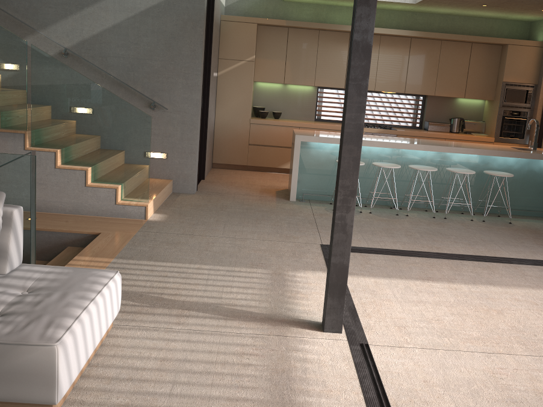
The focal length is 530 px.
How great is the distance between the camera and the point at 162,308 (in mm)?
3717

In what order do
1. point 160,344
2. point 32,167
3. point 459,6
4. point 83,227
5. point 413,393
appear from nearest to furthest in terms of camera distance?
point 413,393 < point 160,344 < point 32,167 < point 83,227 < point 459,6

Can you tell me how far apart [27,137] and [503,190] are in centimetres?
582

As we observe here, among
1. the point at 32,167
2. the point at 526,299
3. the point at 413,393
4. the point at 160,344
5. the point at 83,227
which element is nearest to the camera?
the point at 413,393

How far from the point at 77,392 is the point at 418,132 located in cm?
748

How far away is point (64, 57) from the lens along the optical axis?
6757mm

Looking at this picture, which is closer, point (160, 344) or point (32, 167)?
point (160, 344)

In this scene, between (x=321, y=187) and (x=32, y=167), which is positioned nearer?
(x=32, y=167)

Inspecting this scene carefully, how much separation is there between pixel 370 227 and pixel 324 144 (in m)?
1.53

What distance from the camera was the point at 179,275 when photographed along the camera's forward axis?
14.2ft

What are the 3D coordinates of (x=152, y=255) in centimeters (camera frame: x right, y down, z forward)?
(-105, 46, 472)

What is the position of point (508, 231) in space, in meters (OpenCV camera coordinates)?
(2.91, 0.34, 6.50)

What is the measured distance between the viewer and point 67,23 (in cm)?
666

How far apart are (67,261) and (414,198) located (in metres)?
4.59

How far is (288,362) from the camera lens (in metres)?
3.15

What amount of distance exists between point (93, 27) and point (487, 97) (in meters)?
6.50

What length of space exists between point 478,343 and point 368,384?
1049 millimetres

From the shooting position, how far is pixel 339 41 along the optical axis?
887 cm

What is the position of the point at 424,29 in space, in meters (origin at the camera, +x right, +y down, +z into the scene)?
(2.71, -3.08, 9.19)

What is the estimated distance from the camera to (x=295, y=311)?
384 cm

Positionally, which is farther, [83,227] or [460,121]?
[460,121]

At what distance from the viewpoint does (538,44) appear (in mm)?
8654

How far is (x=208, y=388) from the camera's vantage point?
2844mm
